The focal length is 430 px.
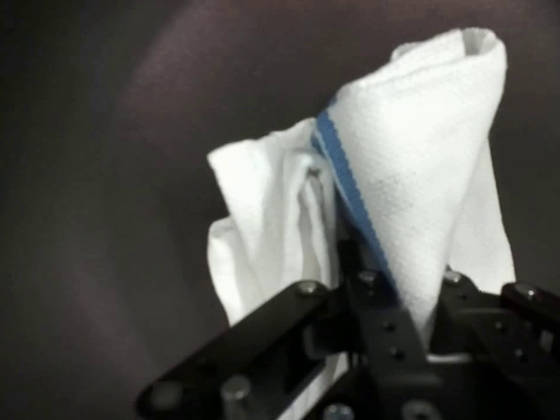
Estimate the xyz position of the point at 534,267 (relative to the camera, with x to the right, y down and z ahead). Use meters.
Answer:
(0.112, 0.025, 0.183)

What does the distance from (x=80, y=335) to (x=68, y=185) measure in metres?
0.055

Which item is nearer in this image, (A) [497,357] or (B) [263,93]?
(A) [497,357]

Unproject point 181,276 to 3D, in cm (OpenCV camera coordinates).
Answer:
(-3.8, 2.6, 16.7)

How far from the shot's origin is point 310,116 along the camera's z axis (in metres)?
0.161

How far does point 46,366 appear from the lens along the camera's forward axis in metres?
0.157

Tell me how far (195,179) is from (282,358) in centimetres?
8.2

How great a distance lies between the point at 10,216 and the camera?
0.477ft

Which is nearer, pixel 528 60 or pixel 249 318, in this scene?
pixel 249 318

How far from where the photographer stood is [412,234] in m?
0.125

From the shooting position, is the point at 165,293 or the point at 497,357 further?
the point at 165,293

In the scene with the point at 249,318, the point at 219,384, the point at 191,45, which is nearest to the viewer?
the point at 219,384

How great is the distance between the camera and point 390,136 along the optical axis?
0.123 metres

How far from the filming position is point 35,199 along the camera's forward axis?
0.491ft

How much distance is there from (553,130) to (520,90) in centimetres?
2.3

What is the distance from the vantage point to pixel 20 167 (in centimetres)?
14.5

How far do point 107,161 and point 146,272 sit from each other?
0.043 metres

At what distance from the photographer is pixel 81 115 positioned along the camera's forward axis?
0.495ft

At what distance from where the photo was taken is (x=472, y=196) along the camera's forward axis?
170mm

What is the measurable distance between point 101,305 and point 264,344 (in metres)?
0.090

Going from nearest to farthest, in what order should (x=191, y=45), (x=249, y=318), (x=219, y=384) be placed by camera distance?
(x=219, y=384) → (x=249, y=318) → (x=191, y=45)

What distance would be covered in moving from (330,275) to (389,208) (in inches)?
1.65

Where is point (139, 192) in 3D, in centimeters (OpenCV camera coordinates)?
(-5.1, -0.7, 16.0)
